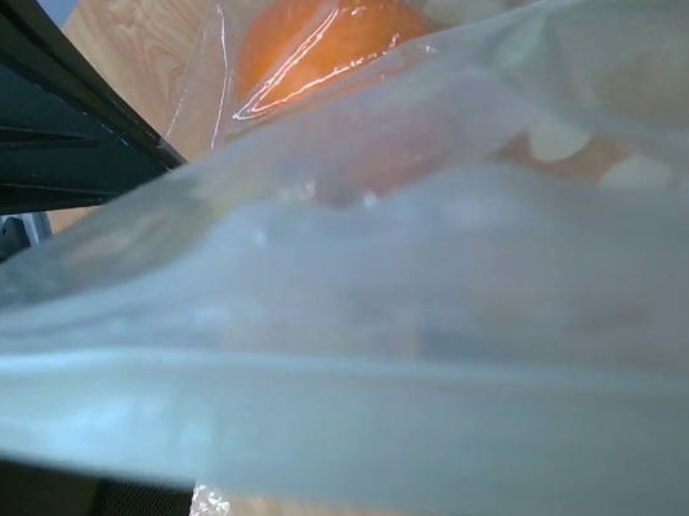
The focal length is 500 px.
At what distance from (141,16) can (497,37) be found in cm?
31.5

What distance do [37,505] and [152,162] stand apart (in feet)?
0.414

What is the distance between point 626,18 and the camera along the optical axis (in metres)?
0.177

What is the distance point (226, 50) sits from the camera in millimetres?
316

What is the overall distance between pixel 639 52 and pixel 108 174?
18.2 cm

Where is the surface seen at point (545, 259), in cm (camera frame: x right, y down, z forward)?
(6.3, 0.0, 16.0)

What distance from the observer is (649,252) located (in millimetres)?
151

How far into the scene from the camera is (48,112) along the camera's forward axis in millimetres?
146

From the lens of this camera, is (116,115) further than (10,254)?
No

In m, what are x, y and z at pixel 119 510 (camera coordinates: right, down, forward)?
(-0.035, 0.040, 0.075)

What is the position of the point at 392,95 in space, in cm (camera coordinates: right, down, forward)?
(1.9, -6.6, 20.3)

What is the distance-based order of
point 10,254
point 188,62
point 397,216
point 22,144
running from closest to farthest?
point 22,144 < point 397,216 < point 188,62 < point 10,254

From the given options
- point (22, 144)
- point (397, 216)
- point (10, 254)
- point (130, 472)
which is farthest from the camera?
point (10, 254)

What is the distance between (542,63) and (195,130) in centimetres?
21.0

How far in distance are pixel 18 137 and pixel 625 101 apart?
0.643 feet

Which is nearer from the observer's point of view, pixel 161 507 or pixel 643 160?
pixel 161 507

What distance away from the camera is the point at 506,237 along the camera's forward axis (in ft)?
0.549

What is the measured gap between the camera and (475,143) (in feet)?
0.617

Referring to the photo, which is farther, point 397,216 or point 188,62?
point 188,62

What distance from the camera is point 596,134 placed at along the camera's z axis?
17.1cm

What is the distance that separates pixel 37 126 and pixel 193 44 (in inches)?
8.62

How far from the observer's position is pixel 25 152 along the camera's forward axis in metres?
0.154

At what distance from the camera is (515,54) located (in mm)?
194
